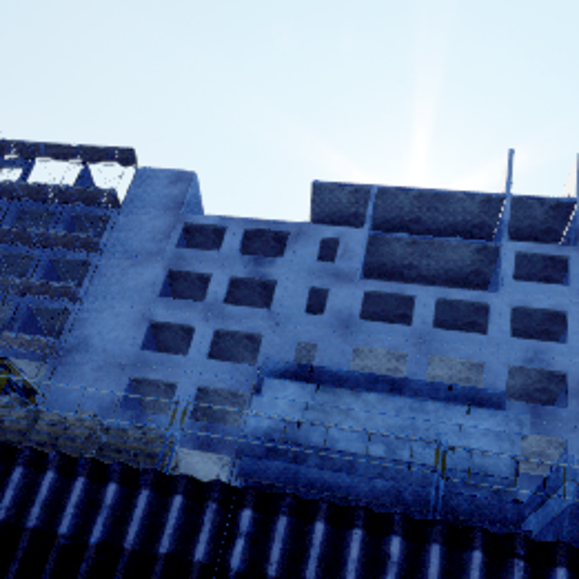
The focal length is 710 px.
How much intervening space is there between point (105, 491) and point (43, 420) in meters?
2.51

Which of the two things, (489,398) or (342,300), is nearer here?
(489,398)

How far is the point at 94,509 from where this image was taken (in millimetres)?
9603

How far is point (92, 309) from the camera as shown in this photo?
140ft

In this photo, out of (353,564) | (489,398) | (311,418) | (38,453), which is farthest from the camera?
(489,398)

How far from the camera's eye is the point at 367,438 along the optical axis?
35.8 ft

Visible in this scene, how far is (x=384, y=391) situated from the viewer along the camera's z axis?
479 inches

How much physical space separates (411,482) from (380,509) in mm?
641

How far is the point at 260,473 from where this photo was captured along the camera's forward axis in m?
10.5

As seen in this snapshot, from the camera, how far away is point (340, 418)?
11.1 meters

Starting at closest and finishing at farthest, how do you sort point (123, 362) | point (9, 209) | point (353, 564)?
point (353, 564), point (123, 362), point (9, 209)

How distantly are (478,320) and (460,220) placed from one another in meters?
8.16

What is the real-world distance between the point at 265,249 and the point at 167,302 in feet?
28.3

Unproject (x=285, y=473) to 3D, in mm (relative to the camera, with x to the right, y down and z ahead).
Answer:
(-70, 2784, 10480)

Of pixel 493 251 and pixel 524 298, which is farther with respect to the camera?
pixel 493 251

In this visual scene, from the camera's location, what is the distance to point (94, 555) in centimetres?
903

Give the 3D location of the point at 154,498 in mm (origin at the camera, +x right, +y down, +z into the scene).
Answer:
(-1924, 2969, 9643)

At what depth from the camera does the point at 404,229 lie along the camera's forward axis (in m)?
50.7

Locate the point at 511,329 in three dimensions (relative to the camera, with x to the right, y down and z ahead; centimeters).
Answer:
(1276, 267, 4409)

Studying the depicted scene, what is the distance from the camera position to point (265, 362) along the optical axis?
1261 cm

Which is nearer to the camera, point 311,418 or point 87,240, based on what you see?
point 311,418

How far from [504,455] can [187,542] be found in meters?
4.68

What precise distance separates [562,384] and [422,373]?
25.6 feet
